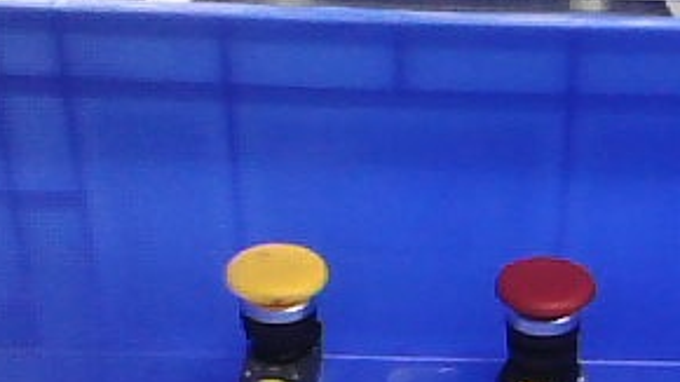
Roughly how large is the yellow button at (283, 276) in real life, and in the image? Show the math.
Physical size ≈ 3.7 cm
Edge pixels: (226, 276), (327, 276)
Apparent size = 327 - 226 = 101 px
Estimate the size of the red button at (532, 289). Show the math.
Physical size ≈ 3.7 cm
Edge pixels: (498, 289), (594, 289)
Apparent size = 594 - 498 = 96 px
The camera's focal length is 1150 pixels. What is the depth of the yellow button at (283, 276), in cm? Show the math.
Depth = focal length * physical size / apparent size = 1150 * 3.7 / 101 = 42.1 cm
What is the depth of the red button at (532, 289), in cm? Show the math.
Depth = focal length * physical size / apparent size = 1150 * 3.7 / 96 = 44.3 cm
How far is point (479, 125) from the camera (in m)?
0.473
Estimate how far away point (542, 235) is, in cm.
49.8
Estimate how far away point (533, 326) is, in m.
0.436
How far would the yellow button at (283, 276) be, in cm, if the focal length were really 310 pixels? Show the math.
Depth = focal length * physical size / apparent size = 310 * 3.7 / 101 = 11.4 cm
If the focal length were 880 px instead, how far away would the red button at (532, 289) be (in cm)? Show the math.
Depth = focal length * physical size / apparent size = 880 * 3.7 / 96 = 33.9 cm
